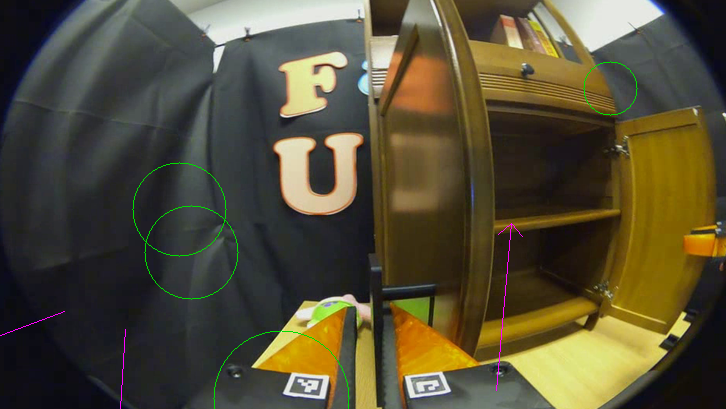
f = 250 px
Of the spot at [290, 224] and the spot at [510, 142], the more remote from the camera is the spot at [290, 224].
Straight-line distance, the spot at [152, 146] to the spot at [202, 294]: 56.3 centimetres.
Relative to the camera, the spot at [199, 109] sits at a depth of 72.3 centimetres.
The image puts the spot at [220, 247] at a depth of 77.9 centimetres.
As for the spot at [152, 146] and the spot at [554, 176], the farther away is the spot at [554, 176].
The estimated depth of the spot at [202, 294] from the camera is 66.7 centimetres.
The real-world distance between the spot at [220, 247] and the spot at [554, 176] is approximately 116.1 centimetres.
